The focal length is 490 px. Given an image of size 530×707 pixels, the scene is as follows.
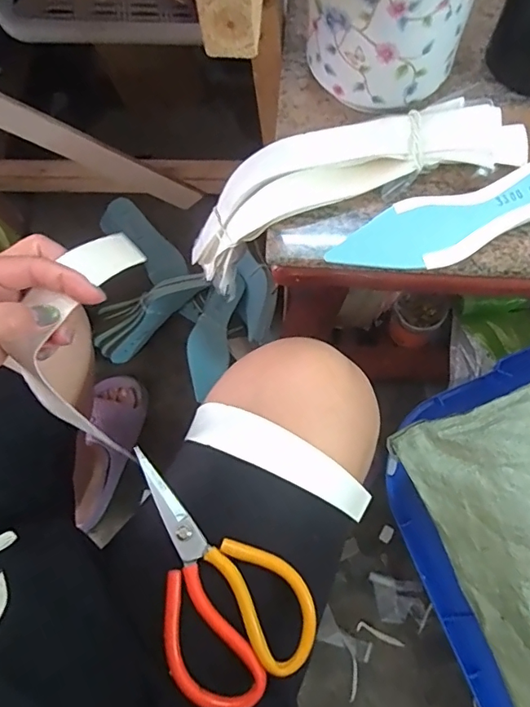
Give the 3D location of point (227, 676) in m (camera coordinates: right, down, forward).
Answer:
(-0.025, 0.230, 0.355)

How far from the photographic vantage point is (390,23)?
39.4 cm

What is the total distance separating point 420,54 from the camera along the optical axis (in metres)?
0.425

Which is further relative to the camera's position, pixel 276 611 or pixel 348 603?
pixel 348 603

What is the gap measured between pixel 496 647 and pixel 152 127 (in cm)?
129.2

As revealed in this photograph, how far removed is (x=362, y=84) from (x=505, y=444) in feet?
1.260

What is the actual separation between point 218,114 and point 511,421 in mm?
1082

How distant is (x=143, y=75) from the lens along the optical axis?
1132 millimetres

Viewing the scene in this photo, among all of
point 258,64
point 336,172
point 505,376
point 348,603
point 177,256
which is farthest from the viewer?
point 177,256

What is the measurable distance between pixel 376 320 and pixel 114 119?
2.909 ft

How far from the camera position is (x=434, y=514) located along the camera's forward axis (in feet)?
1.656

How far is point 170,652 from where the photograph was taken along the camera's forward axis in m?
0.360

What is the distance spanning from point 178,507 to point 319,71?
438 millimetres

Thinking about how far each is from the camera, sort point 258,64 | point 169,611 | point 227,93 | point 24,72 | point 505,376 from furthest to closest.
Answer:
point 227,93, point 24,72, point 505,376, point 258,64, point 169,611

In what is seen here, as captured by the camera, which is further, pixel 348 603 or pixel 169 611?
pixel 348 603

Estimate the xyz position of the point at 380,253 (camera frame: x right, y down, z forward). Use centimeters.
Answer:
(11.1, -9.5, 45.0)

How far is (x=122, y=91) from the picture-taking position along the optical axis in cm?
117.0

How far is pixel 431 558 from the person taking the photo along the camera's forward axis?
57.3cm

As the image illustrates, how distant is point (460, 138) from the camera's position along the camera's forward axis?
449 mm

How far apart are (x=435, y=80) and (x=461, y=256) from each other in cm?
18.3

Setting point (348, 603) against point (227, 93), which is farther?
point (227, 93)

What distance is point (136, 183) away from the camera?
2.736 feet

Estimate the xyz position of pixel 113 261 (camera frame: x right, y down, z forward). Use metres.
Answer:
(-0.100, -0.063, 0.334)
